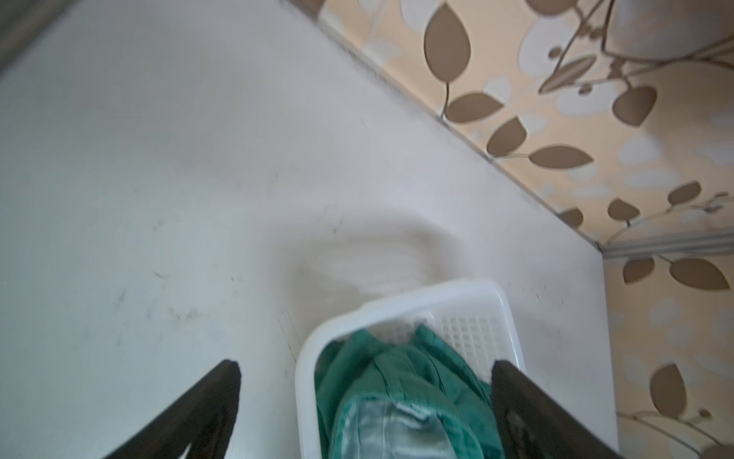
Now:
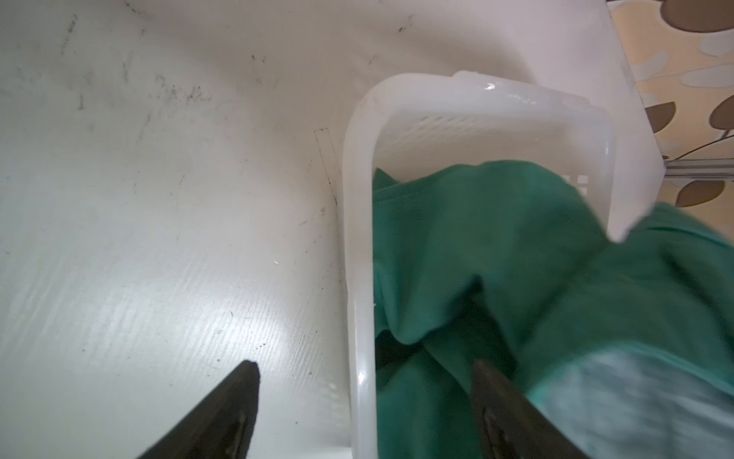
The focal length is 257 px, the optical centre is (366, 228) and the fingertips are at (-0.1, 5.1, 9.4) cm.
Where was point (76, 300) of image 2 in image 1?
out of view
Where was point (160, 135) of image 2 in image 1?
[166, 348]
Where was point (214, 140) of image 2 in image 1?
[204, 341]
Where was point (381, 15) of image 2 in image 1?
[319, 226]
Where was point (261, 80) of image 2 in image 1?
[237, 292]
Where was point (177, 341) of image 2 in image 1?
out of view
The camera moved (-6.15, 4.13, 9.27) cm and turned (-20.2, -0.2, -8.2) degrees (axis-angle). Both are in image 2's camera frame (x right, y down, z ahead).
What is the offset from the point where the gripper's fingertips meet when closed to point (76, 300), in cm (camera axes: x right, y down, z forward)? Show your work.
Match in image 1: out of view, so can't triangulate
Depth ≈ 14.7 cm
Right of the camera ≈ -16.7 cm
Down from the camera ≈ 3.8 cm
Offset = (right, down, depth) - fingertips = (-16.7, 3.8, 14.7) - (-0.1, 5.1, 9.4) = (-16.6, -1.3, 5.3) cm
Is that point where the fingertips would close? no
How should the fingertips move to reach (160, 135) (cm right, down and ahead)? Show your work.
Match in image 1: (166, 348)
Lens distortion: small, but non-square pixels can throw off triangulation
Depth ≈ 15.4 cm
Right of the camera ≈ -12.4 cm
Down from the camera ≈ -5.2 cm
Offset = (right, down, depth) - fingertips = (-12.4, -5.2, 15.4) - (-0.1, 5.1, 9.4) = (-12.3, -10.3, 6.0) cm
Is that point where the fingertips would close? no
